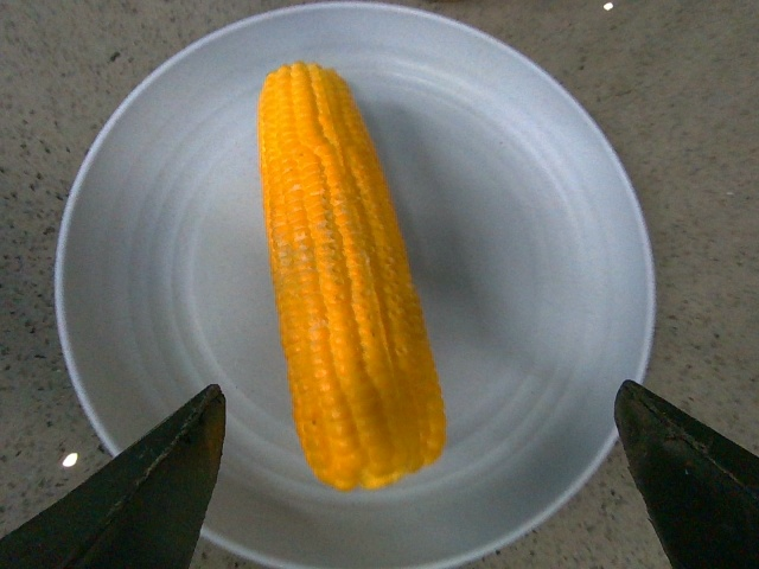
**Question:** What's the physical length of the corn in centimeters?
**Answer:** 15.4 cm

**Question:** In terms of depth, which comes first from the camera: the corn or the plate?
**Answer:** The corn

**Question:** How wide should I open the fingers to get around the corn in centimeters?
**Answer:** 4.6 cm

